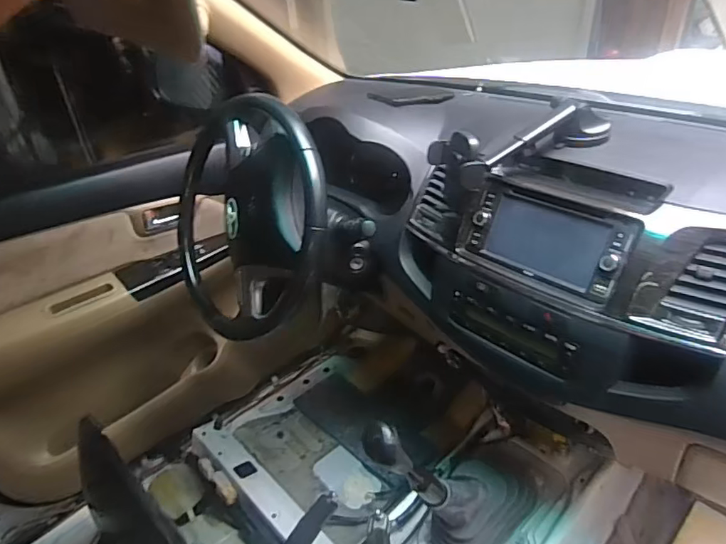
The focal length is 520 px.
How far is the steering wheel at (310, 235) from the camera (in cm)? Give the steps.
Endpoints: (252, 92), (251, 339)
Physical size ≈ 40.6 cm
Size in the image = sqrt((252 - 251)^2 + (339 - 92)^2) = 247 px
Depth = focal length * physical size / size in the image = 520 * 40.6 / 247 = 85.5 cm
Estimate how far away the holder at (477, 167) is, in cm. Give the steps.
Endpoints: (445, 203), (609, 121)
Physical size ≈ 24.1 cm
Size in the image = sqrt((609 - 445)^2 + (203 - 121)^2) = 183 px
Depth = focal length * physical size / size in the image = 520 * 24.1 / 183 = 68.5 cm
